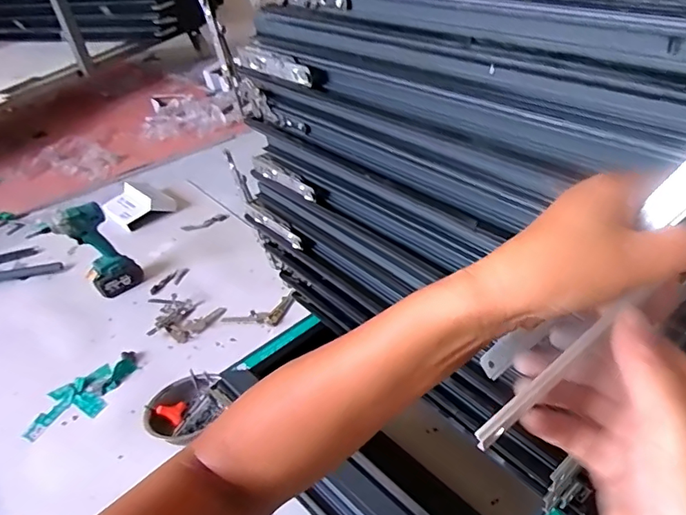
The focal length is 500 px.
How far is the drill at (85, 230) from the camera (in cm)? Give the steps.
Edges: (57, 212), (123, 292)
Actual size ≈ 28.3 cm
Size in pixels = √((123 − 57)² + (292 − 212)²) = 104 px
Distance from the camera = focal length × actual size / size in pixels = 500 × 28.3 / 104 = 136.1 cm
